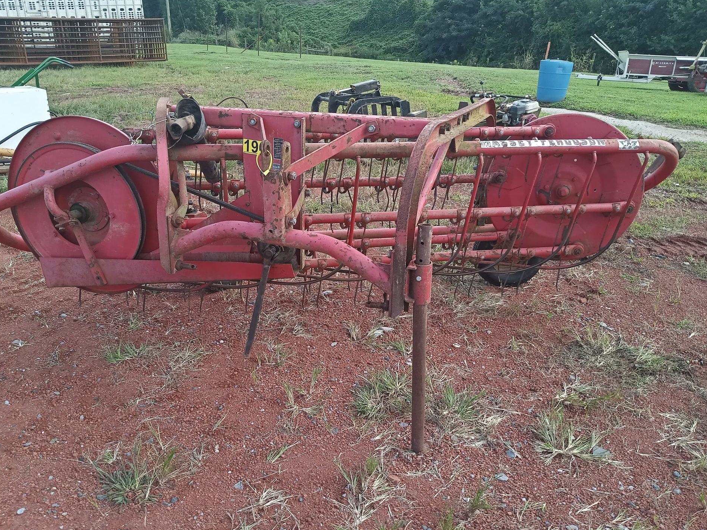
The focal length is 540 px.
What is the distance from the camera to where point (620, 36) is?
2770 cm

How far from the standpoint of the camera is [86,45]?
2028cm

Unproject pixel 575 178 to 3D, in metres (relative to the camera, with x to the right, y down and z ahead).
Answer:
(1.47, -0.57, 3.58)

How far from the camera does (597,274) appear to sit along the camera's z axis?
4.45 meters

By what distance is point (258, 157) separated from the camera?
2.59m

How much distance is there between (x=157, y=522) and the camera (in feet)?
7.09

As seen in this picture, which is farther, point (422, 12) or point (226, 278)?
point (422, 12)

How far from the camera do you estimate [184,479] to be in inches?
93.2

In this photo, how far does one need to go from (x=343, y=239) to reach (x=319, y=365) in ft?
2.61

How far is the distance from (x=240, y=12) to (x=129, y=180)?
47116 millimetres

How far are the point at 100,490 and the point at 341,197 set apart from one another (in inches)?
165

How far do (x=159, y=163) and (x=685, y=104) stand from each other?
14.4 m

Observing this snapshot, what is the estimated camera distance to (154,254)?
2954mm

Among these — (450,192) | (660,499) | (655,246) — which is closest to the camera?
(660,499)

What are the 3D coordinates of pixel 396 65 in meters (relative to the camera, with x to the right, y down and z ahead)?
(1.72, -7.97, 21.40)

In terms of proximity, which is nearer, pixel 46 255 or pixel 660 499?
pixel 660 499

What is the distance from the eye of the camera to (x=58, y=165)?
2973 mm

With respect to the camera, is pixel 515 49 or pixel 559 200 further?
pixel 515 49

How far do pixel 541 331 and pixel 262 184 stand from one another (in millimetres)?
2172

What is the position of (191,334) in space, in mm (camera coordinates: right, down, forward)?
(-1058, 453, 3470)

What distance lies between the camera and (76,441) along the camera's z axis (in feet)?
8.44

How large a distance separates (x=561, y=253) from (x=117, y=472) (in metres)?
2.90

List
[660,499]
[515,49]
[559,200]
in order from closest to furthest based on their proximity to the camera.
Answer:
[660,499] → [559,200] → [515,49]
